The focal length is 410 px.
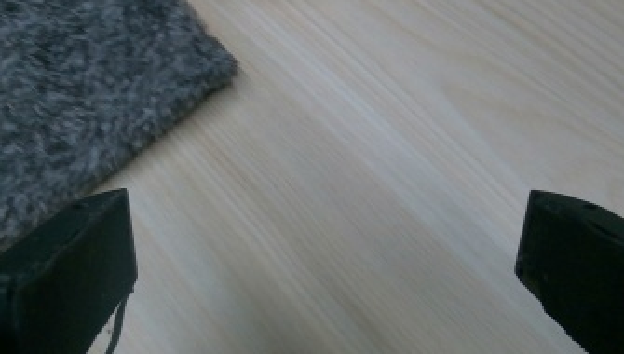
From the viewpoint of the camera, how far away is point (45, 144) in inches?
6.08

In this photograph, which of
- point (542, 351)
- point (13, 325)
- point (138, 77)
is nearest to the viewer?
point (13, 325)

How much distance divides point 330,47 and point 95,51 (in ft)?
0.340

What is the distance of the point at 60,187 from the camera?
0.150m

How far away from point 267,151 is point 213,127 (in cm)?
2.6

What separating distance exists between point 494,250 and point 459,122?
0.180ft

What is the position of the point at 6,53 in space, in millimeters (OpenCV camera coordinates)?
(-131, -53, 166)

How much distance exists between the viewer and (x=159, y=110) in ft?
0.538

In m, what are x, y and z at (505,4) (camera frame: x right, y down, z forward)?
(0.093, -0.083, 0.199)

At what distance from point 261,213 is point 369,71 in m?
0.080

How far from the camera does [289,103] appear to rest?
174 millimetres

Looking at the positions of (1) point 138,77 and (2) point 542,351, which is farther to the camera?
(1) point 138,77

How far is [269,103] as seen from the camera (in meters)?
0.174

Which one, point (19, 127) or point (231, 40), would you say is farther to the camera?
point (231, 40)

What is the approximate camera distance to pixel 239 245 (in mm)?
151

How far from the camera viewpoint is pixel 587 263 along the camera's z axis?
7.5 centimetres

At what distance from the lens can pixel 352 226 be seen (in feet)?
0.512

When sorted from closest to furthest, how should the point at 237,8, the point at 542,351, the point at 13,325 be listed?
1. the point at 13,325
2. the point at 542,351
3. the point at 237,8

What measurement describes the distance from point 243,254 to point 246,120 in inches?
2.23

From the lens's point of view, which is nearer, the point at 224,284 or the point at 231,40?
the point at 224,284

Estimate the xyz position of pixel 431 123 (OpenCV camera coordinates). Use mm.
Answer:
(50, -22, 174)

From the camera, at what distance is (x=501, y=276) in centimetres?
15.2

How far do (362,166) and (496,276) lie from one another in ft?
0.209
